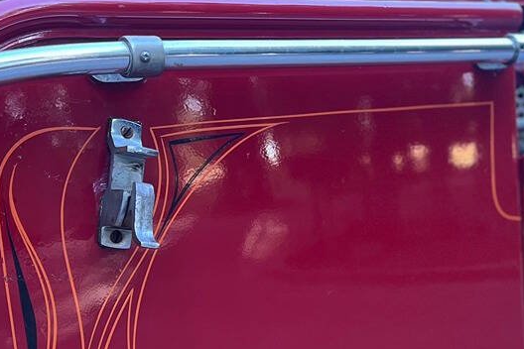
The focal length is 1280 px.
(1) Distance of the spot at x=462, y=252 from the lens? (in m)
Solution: 1.58 m.
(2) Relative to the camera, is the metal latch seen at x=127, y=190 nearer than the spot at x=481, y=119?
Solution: Yep.
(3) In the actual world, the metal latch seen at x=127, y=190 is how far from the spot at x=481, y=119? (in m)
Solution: 0.50 m.
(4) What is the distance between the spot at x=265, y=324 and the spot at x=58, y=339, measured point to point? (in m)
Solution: 0.24 m.
